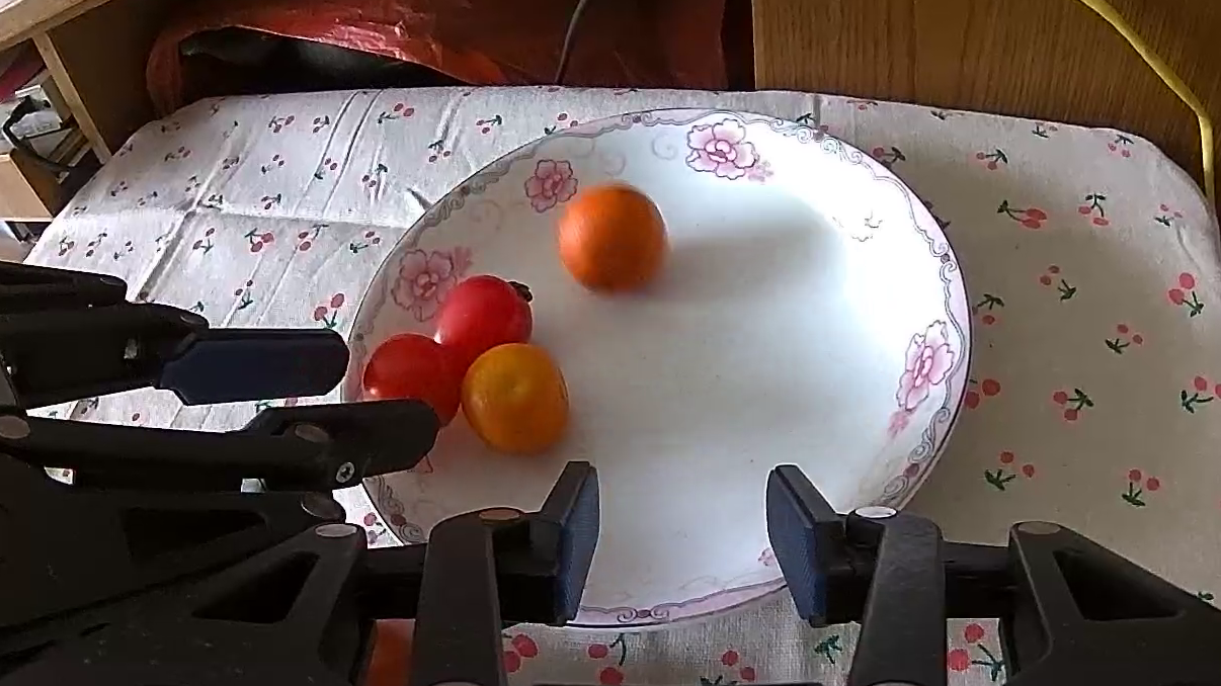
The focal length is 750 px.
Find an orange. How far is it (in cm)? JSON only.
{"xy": [512, 397], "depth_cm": 19.6}
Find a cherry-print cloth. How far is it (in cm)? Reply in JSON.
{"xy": [1114, 419], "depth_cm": 19.9}
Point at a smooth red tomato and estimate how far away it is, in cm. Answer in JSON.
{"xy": [411, 364], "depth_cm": 19.5}
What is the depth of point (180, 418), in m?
0.241
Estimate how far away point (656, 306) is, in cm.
24.6
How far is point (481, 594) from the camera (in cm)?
7.6
